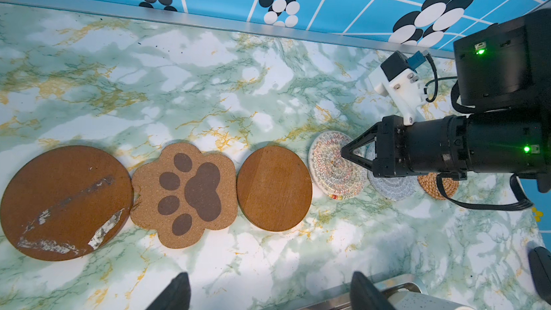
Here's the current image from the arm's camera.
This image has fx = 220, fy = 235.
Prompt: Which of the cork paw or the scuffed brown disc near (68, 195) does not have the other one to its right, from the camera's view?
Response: the cork paw

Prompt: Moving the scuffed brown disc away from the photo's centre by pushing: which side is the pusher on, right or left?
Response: right

